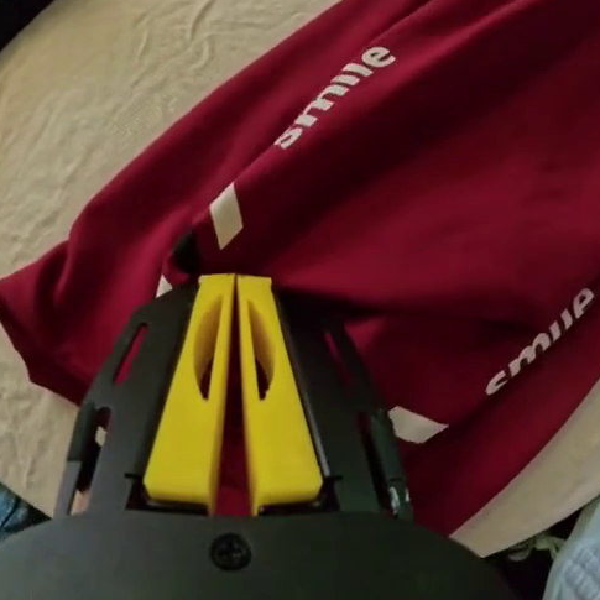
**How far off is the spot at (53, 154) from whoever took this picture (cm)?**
19.2 centimeters or so.

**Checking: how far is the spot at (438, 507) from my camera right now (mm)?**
Maybe 157 millimeters.

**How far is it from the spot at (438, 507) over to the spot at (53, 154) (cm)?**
Close to 32.6 centimeters.

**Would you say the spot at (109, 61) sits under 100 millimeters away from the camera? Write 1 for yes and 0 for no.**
0

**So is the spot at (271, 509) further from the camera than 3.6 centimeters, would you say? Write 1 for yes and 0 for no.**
1

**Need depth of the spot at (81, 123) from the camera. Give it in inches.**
The camera is 7.6 inches from the spot at (81, 123).

